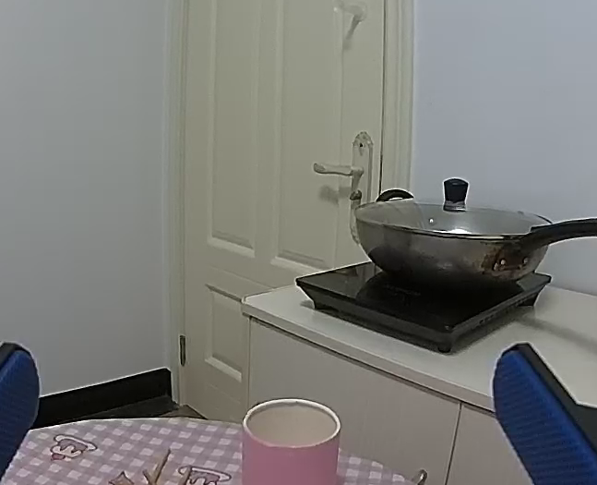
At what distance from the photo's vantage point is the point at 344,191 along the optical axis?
1.367m

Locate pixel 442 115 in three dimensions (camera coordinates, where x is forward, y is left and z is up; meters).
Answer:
(1.141, -0.301, 0.260)

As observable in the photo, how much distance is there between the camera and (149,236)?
1941mm

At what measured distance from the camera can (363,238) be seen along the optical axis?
866 mm

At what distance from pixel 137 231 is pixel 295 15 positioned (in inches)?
36.57

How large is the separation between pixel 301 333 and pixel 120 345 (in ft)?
4.352

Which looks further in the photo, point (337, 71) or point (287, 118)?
point (287, 118)

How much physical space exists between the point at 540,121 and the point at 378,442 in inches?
25.67

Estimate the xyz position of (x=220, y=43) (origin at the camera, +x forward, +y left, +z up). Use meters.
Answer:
(1.656, 0.234, 0.603)

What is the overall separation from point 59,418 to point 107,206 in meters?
0.768

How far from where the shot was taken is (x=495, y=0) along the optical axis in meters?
1.009

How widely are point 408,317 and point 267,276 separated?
0.928 metres

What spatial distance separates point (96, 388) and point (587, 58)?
5.881 feet

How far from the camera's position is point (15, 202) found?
1.603 metres

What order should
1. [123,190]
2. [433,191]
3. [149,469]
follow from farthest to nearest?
[123,190], [433,191], [149,469]

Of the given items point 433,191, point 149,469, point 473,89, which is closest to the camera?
point 149,469

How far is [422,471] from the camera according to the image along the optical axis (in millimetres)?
665

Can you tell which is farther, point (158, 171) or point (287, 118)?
point (158, 171)

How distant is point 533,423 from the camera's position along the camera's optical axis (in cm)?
10.0

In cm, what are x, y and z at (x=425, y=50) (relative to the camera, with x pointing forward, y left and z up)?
(114.6, -27.5, 40.3)

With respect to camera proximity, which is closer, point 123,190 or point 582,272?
point 582,272

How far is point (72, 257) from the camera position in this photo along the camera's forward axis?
1.765 metres

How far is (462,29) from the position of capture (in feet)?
3.520
